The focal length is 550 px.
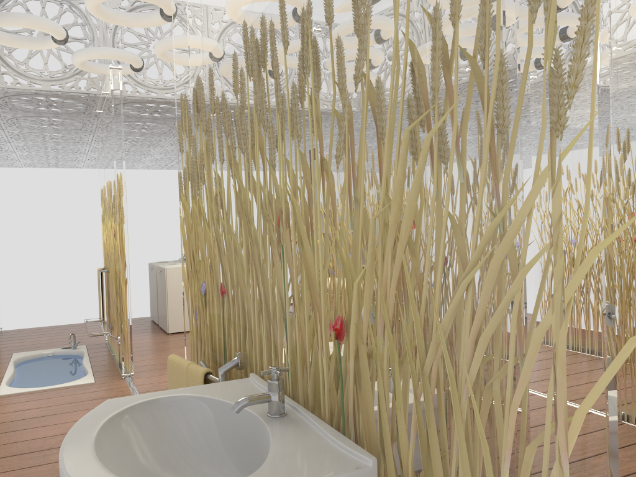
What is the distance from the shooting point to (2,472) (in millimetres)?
2821

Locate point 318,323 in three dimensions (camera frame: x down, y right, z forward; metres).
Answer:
(0.16, 0.00, 1.02)

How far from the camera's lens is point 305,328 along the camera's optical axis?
1.08m

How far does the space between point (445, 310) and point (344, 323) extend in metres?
0.28

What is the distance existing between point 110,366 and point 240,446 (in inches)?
169

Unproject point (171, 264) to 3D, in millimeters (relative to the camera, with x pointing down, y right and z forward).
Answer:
(336, -1872, 7020)

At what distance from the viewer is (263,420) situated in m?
1.08

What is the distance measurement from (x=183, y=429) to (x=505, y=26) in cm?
104

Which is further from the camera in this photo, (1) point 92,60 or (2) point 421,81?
(1) point 92,60

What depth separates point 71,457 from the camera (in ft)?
3.04

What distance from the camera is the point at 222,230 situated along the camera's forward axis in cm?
160

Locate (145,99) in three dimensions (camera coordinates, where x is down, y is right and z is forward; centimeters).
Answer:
(-164, -204, 652)

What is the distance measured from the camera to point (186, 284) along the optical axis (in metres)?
2.09

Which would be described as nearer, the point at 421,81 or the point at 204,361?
the point at 421,81

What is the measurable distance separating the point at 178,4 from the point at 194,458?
160cm

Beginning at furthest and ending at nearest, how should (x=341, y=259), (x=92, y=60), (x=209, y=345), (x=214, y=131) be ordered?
(x=92, y=60) → (x=209, y=345) → (x=214, y=131) → (x=341, y=259)

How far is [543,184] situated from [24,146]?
10533mm

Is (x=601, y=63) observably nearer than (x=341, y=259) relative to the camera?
Yes

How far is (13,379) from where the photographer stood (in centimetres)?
487

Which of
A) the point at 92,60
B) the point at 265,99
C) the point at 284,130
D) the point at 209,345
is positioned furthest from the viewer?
the point at 92,60

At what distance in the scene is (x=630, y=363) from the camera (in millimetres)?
3151

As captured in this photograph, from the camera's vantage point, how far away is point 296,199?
110cm

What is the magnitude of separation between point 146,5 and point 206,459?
6.50 metres
